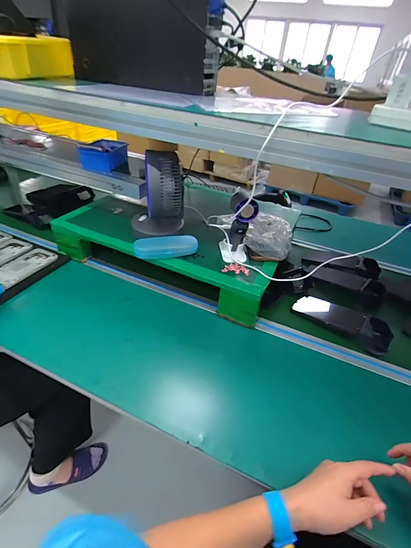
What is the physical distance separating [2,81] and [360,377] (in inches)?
39.88

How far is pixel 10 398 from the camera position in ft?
2.479

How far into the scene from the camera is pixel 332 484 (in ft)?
1.149

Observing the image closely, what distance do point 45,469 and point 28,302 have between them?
0.607 m

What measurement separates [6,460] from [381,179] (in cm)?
142.1

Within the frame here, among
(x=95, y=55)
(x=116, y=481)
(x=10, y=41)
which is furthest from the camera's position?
(x=116, y=481)

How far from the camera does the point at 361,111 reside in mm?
610

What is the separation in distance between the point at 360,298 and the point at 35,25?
122.4 centimetres

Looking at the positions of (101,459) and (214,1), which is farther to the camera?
(101,459)

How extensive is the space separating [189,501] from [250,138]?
1.196 metres

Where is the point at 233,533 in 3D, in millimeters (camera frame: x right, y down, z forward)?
(32, 290, 318)

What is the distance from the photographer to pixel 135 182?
0.772 metres

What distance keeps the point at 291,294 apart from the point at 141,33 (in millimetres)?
698

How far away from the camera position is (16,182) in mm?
1429

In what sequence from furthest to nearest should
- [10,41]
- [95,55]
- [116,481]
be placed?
1. [116,481]
2. [95,55]
3. [10,41]

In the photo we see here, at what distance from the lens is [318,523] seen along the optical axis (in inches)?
12.93

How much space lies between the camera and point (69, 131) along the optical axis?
1973mm

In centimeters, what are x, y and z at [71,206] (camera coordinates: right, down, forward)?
(-51.3, -25.9, 108.7)

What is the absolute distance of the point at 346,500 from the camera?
34.3 centimetres

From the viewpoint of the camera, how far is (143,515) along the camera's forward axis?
1.003 meters

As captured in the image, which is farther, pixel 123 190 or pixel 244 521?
pixel 123 190

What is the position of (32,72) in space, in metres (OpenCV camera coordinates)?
(-0.402, -0.468, 0.663)

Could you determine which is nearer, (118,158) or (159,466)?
(118,158)
